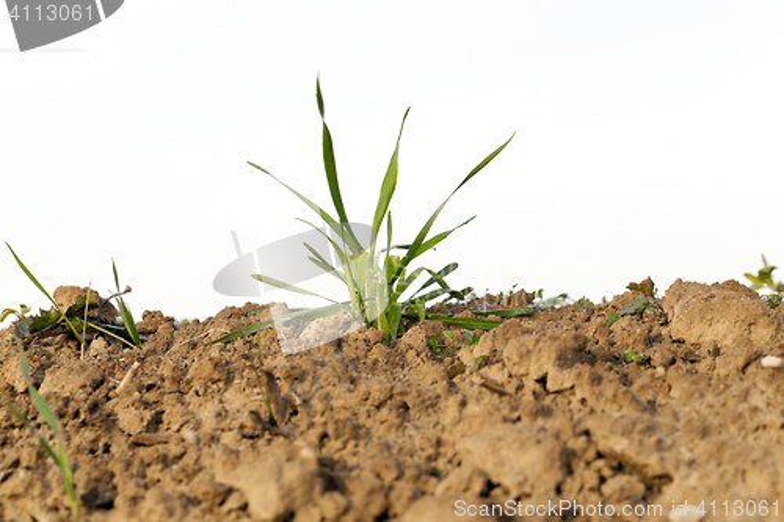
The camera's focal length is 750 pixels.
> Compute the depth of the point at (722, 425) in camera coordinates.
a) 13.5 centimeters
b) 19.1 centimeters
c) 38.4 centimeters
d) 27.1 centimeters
d) 27.1 centimeters
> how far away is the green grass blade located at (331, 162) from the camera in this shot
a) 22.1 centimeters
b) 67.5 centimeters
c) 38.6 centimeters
c) 38.6 centimeters
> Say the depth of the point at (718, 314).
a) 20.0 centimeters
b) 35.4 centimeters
b) 35.4 centimeters
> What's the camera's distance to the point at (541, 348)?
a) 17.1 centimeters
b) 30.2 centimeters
b) 30.2 centimeters
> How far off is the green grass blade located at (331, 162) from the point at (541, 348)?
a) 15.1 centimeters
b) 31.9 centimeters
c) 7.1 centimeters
a) 15.1 centimeters
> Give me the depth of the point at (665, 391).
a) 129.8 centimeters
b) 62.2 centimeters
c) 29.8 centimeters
c) 29.8 centimeters
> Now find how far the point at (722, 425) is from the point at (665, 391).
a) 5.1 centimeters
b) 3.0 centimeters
b) 3.0 centimeters
